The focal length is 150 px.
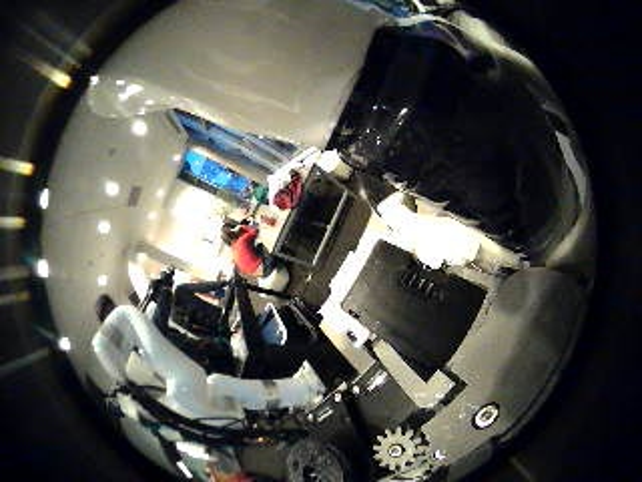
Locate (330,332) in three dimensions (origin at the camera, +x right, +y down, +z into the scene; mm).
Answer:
(35, 343, 494)

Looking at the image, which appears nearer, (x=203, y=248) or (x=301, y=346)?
(x=301, y=346)

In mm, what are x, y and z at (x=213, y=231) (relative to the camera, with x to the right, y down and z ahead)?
(-3839, -191, 4800)

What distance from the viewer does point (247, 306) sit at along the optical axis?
0.847m

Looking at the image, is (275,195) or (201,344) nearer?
(201,344)

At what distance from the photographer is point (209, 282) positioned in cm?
119.1

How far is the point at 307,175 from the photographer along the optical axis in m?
1.346

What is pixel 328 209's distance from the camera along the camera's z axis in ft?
6.574

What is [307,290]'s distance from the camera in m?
1.691

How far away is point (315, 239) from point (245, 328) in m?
1.446

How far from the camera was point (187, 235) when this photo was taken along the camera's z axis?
13.914 ft

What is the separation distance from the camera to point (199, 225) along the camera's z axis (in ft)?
14.833

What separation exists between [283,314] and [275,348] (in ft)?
1.181

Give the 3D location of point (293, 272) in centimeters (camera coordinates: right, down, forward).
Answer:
(-36.9, 49.0, 209.4)

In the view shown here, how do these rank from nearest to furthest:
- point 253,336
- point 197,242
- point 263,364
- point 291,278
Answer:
point 263,364, point 253,336, point 291,278, point 197,242

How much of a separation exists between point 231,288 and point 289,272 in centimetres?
107.7

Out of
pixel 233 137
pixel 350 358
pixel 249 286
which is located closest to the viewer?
pixel 350 358

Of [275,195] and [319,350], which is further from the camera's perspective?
[275,195]

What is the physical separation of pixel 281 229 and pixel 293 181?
51.1 cm

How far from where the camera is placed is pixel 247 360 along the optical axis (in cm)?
47.3

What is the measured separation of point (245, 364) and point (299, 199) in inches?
48.31

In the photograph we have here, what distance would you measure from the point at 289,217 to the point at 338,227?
25.19 inches

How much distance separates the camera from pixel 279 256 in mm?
1320
